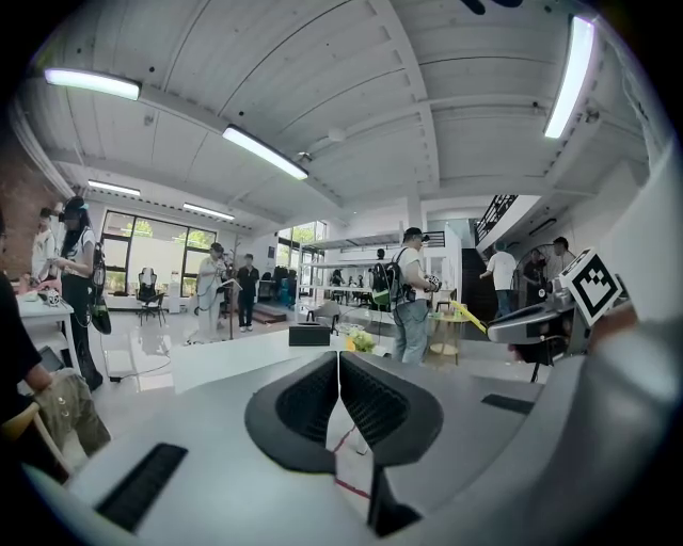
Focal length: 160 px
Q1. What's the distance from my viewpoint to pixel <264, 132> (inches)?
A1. I'd estimate 59.4 in.

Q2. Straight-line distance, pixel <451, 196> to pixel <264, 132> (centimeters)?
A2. Around 301.1 cm.

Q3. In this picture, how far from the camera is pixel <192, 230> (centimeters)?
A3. Looks like 377.5 cm.

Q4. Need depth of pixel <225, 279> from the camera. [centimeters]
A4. Its depth is about 204.3 cm.

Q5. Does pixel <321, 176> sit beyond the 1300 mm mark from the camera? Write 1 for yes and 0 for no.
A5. 1

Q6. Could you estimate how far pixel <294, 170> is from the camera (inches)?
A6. The camera is 72.4 in from pixel <294, 170>.

